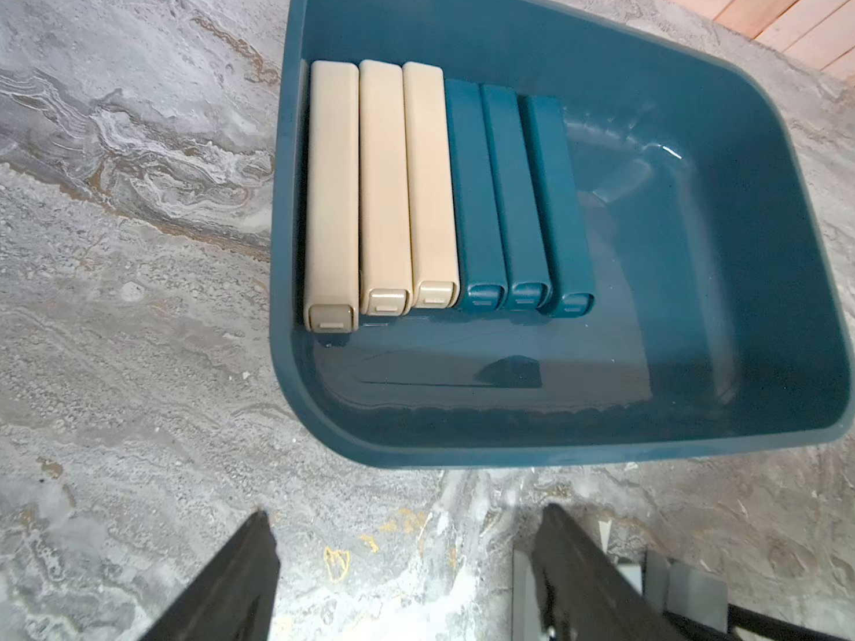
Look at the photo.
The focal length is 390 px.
The axial distance from the jaws to the storage box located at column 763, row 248 is 20.2 centimeters.
With respect to the gripper tips, the lateral displacement of the storage box is 25.5 centimeters right.
